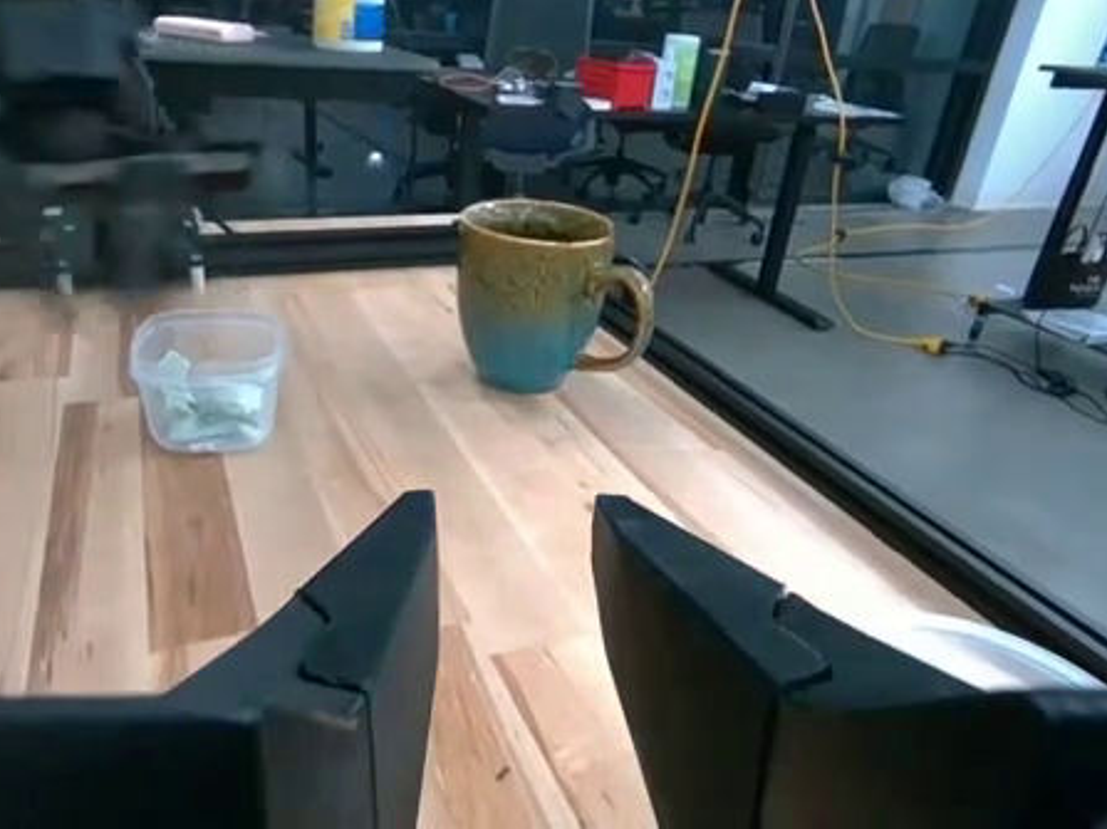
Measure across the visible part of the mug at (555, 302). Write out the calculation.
True size ~ 12.6 cm
Opposite edges: (555, 204), (555, 387)
Apparent size = 387 - 204 = 183 px
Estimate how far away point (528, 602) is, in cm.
36.2
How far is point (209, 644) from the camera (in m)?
0.326
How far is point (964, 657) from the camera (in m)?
0.280
